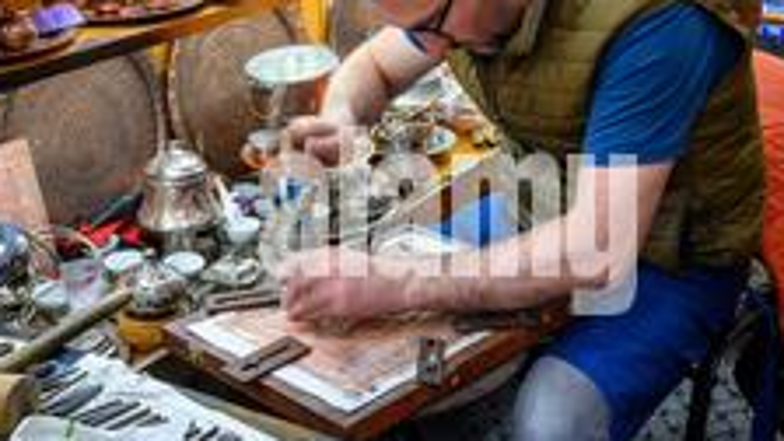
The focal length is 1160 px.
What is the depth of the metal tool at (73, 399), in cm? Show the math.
Edges: (47, 414), (101, 385)
Real size across the view ≈ 8.4 cm
Size in pixels = √((101 − 47)² + (414 − 385)²) = 61 px
Depth = focal length × real size / size in pixels = 1160 × 8.4 / 61 = 159.7 cm
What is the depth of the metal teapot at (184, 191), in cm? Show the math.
Edges: (176, 141), (176, 250)
Real size across the view ≈ 20.3 cm
Size in pixels = 250 − 141 = 109 px
Depth = focal length × real size / size in pixels = 1160 × 20.3 / 109 = 216.0 cm
